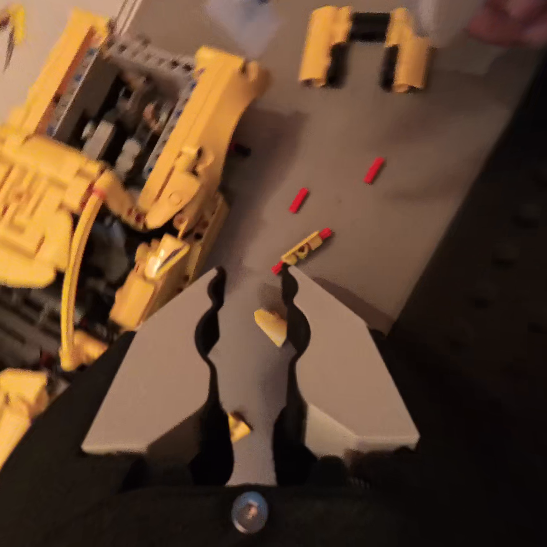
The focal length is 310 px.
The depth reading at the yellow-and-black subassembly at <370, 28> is 19.8 cm.
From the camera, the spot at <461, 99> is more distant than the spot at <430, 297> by 3.6 cm.
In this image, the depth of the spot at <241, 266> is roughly 18.2 cm.
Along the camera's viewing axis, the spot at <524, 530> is 5.0 cm out.
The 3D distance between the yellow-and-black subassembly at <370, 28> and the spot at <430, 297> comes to 16.3 cm.
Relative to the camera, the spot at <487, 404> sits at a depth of 13.4 cm.
